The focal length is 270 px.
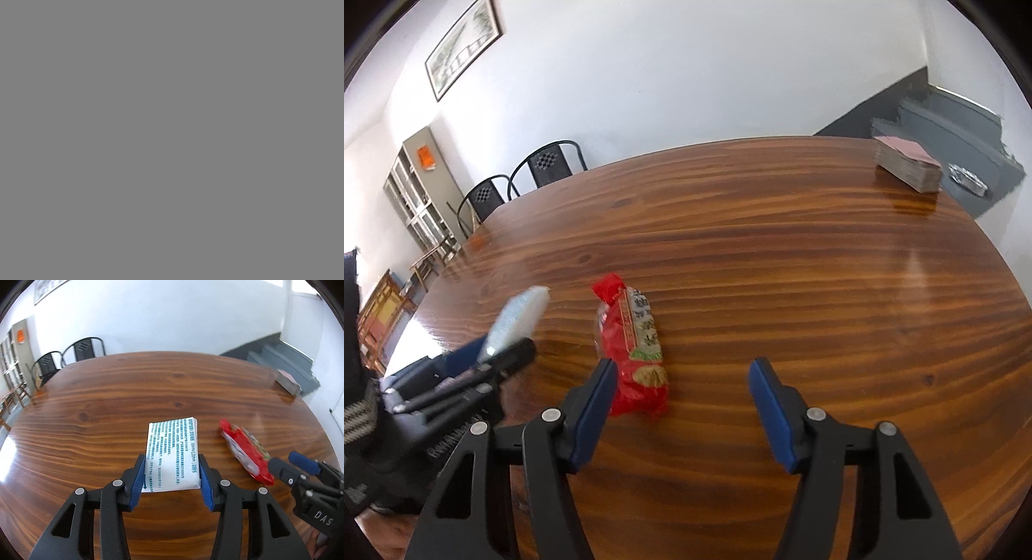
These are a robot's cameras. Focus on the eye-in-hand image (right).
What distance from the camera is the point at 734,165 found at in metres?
0.342

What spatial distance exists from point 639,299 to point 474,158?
8.969ft

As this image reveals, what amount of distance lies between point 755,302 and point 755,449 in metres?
0.096

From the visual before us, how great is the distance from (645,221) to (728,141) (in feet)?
0.902

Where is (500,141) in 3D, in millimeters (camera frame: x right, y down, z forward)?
(-1500, -1264, 1533)

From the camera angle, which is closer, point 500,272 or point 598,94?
point 500,272

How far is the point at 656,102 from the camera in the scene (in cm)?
126.6

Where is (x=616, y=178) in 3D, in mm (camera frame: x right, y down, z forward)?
(-113, -201, 417)

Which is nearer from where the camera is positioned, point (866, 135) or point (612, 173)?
point (612, 173)

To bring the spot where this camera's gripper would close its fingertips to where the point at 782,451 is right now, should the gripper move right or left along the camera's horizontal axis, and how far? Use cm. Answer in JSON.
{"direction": "right", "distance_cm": 3.0}

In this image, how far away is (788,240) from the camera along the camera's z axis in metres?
0.211

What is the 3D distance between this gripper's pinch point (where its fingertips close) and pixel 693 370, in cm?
2.7

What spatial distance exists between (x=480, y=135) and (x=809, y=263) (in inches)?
103.21

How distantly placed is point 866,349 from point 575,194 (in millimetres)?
468

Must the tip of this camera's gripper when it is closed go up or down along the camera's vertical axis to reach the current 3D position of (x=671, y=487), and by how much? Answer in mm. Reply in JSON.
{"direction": "down", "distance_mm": 62}

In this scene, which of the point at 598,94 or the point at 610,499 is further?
the point at 598,94

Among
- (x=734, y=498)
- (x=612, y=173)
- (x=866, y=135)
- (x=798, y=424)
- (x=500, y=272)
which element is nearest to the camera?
(x=798, y=424)

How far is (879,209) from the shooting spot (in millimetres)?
213

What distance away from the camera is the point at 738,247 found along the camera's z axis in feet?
0.718

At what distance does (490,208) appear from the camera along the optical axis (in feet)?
5.586

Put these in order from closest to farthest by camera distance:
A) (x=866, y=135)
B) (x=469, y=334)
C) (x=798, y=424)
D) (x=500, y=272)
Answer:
(x=798, y=424), (x=469, y=334), (x=500, y=272), (x=866, y=135)

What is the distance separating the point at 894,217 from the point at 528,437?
1.059 feet

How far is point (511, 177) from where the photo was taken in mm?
1362

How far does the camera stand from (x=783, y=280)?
184 millimetres

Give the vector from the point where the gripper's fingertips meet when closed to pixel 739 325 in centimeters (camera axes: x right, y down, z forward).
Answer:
(3.6, -1.7, 3.9)

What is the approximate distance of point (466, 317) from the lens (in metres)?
0.263

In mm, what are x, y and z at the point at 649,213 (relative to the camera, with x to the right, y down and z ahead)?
(-37, -93, 295)
